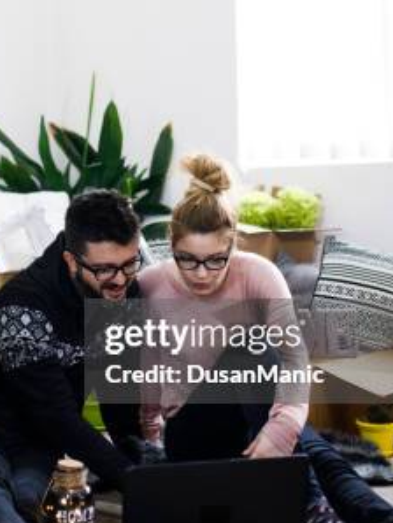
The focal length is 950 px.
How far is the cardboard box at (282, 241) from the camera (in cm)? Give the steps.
Edge pixels: (238, 228), (338, 232)
Physical size ≈ 37.6 cm
Size in the image = √((338 − 238)² + (232 − 228)²) = 100 px
Depth = focal length × physical size ÷ size in the image = 950 × 37.6 ÷ 100 = 357.2 cm
